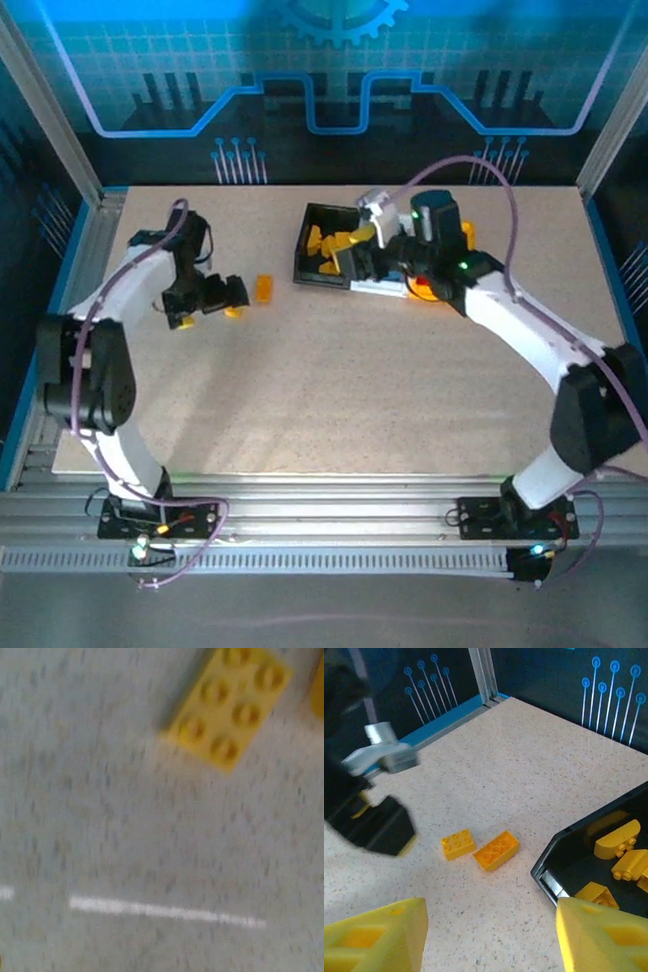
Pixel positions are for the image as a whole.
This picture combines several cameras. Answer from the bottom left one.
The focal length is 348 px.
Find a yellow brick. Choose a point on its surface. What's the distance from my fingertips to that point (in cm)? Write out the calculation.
Where the fingertips would meet: pixel (169, 953), depth ≈ 9.3 cm
Yellow brick: pixel (229, 700), depth ≈ 13.4 cm
Forward = object depth − fingertip depth = 13.4 − 9.3 = 4.1 cm
Right of the fingertips ≈ 2.4 cm
Down from the fingertips ≈ -8.3 cm
Straight-line distance = √(forward² + right² + down²) = √(4.1² + 2.4² + (-8.3)²) = 9.6 cm
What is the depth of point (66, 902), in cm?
17.2
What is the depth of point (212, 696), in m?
0.13
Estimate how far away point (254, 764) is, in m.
0.17
